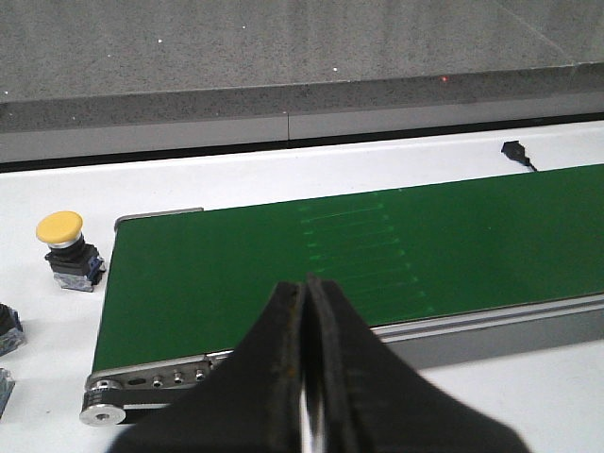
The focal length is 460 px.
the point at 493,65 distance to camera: 593 mm
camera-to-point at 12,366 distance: 391 mm
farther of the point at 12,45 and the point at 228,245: the point at 12,45
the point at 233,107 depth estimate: 575 mm
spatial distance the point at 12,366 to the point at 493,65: 612 mm
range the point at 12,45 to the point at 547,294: 712 mm
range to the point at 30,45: 641 mm
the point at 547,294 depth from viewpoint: 360 mm
